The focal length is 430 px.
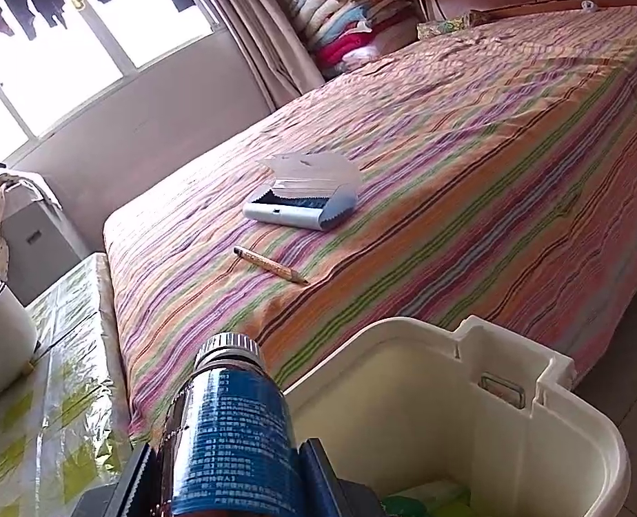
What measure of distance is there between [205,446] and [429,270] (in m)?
0.294

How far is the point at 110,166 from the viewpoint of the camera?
247.9 cm

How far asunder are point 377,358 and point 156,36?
9.842 ft

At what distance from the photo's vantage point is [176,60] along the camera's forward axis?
2564 millimetres

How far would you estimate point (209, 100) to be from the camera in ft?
8.912

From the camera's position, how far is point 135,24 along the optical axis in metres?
2.421

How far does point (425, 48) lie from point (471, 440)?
1.708 metres

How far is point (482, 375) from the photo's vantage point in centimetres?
20.4

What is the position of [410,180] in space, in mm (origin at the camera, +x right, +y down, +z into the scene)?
(94, -80, 419)

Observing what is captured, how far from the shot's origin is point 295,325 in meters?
0.314

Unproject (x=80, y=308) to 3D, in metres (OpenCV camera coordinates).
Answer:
(-0.396, 0.073, 0.628)

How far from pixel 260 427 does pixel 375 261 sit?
250 millimetres

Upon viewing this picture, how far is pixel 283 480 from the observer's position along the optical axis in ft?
0.292

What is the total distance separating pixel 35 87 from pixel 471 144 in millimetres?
2775

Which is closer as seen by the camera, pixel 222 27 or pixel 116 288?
pixel 116 288

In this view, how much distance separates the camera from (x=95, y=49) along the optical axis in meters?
2.319

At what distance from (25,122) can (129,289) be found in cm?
237.9

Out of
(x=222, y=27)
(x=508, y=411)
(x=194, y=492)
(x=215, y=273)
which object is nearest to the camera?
(x=194, y=492)

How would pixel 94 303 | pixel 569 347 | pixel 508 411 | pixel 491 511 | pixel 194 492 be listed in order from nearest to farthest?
pixel 194 492, pixel 508 411, pixel 491 511, pixel 569 347, pixel 94 303

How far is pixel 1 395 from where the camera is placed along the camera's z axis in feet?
1.586

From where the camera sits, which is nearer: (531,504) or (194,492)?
(194,492)

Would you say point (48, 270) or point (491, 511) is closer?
point (491, 511)

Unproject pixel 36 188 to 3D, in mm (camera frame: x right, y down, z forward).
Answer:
(-1421, -437, 1840)
